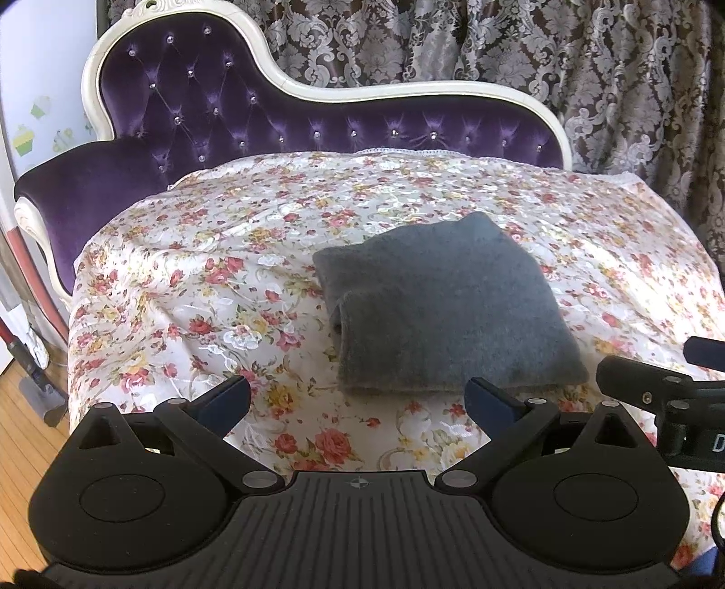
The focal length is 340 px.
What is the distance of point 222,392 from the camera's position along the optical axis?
0.113m

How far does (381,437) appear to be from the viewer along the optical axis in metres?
0.207

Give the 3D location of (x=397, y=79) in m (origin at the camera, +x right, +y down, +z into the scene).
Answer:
(0.095, -0.534, 0.682)

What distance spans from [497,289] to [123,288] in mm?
450

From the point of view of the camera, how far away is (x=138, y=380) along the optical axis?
19.1 cm

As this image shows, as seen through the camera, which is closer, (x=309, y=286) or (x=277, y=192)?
(x=309, y=286)

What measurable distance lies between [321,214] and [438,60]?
1.742 ft

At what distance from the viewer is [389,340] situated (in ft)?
0.662

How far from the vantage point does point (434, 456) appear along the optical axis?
194mm

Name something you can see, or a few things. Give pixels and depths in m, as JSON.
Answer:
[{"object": "floral cloth", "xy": [227, 281], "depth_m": 0.319}, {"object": "grey garment", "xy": [447, 308], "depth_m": 0.234}, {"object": "purple sofa", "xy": [218, 113], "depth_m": 0.666}]

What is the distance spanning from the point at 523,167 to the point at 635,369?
69.3 cm

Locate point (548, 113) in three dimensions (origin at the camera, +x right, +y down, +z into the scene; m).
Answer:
(0.483, -0.477, 0.661)

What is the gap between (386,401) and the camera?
228mm

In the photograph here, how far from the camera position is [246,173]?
0.641 meters

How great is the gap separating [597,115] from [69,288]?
127.0 cm

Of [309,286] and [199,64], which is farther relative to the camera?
[199,64]

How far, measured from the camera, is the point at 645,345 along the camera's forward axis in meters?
0.242

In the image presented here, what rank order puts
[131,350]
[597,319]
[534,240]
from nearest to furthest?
[131,350] < [597,319] < [534,240]
